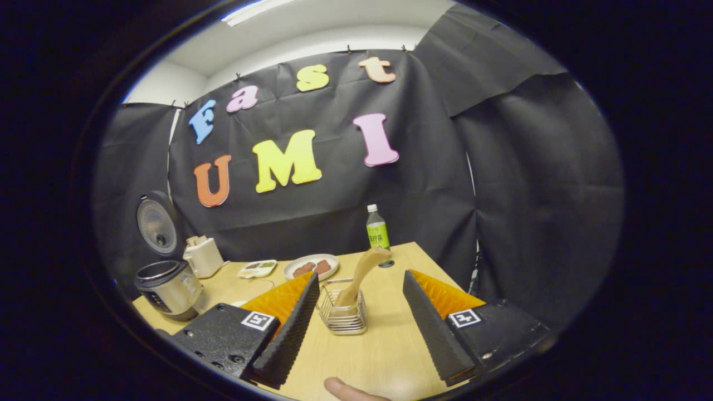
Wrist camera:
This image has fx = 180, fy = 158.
How far does the green bottle at (377, 230) lie from the point of view of this shot (metres)?
~0.534 metres.

i need the depth for the white plate at (311, 265)
Use metres.
~0.598 metres.

What is the Euclidean distance between the white plate at (311, 265) and the wooden spoon at (362, 270) (metres)?
~0.423 metres.

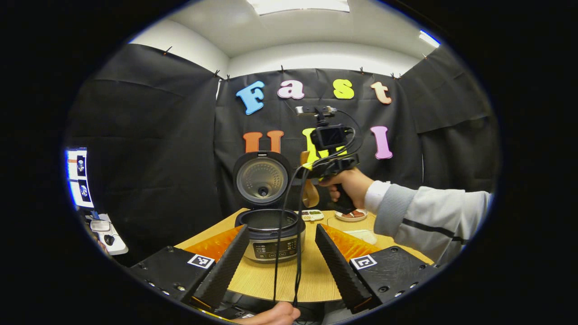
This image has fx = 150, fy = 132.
How far does point (299, 77) lie from the point of view of this shot (metres)?
~1.085 metres.

i need the depth for the open rice cooker at (271, 232)
Use metres.
~0.362 metres.

What is the Euclidean distance between point (299, 77) and the open rice cooker at (271, 232) (metres)?
~1.337 metres.

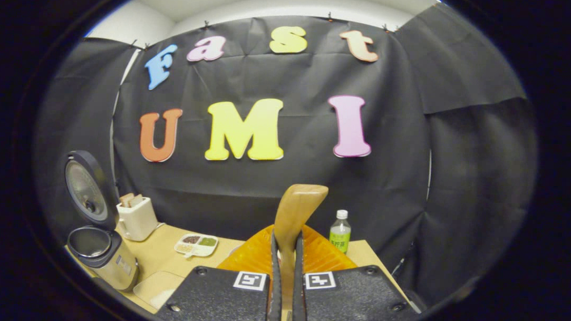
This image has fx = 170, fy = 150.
How far does the bottle at (339, 232) lie from the point of view of this shot (metres)?
~0.412 metres.

i need the depth for point (369, 103)
Use metres.
~0.650 metres.

What is the Euclidean distance between the bottle at (339, 232) and the wooden spoon at (296, 214) (metres)?
~0.383 metres.

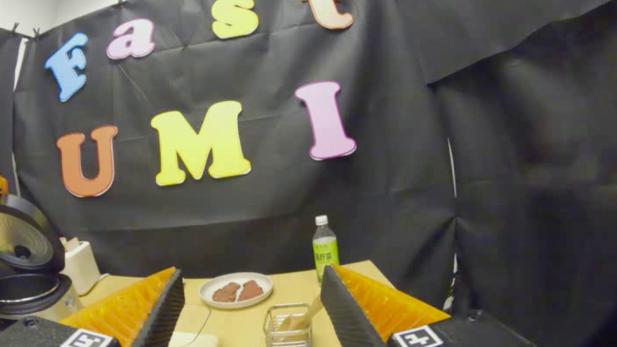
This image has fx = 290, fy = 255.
How far does the chopstick holder at (288, 345) lie from the point of view of this shot (metres)?
~0.362 metres.

i need the depth for point (328, 136)
Use metres.
~0.937 metres.

What is the Euclidean distance between point (59, 26) and the chopstick holder at (288, 345) (metres)?
~1.712 metres.

